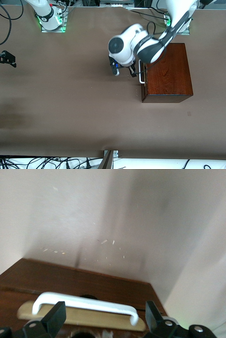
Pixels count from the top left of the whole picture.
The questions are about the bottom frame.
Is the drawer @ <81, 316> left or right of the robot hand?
left

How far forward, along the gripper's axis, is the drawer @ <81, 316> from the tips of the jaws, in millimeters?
44 millimeters

